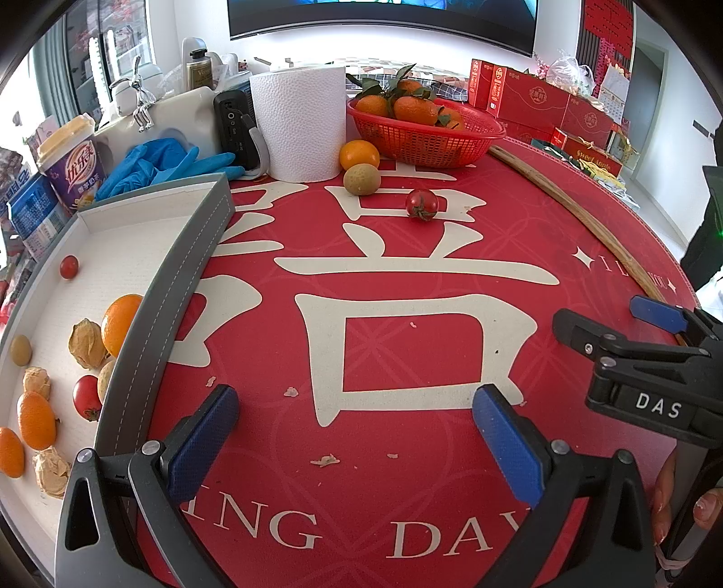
Input: Compute the depth of the spot at <218, 277> in camera coordinates. Give it in inches.
Output: 6.1 in
Input: Compute the depth of the spot at <272, 399> in camera coordinates. Give it in inches.
Output: 4.4 in
Input: Compute the depth of the spot at <452, 414> in camera coordinates. Give it in inches.
Output: 4.3 in
Input: Compute the depth of the spot at <561, 398> in camera coordinates. Give it in inches.
Output: 4.2 in
